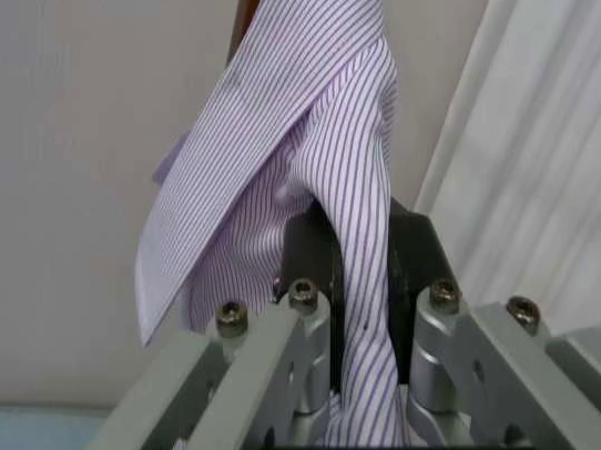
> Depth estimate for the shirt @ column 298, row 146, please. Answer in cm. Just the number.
13.1
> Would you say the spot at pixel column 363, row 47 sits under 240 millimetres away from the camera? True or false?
true
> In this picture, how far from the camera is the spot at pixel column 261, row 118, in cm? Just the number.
13.5
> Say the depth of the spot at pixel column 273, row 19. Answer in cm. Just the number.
12.7
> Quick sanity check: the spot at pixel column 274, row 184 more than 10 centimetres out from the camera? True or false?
true
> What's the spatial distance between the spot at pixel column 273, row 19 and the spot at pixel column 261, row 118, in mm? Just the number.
26
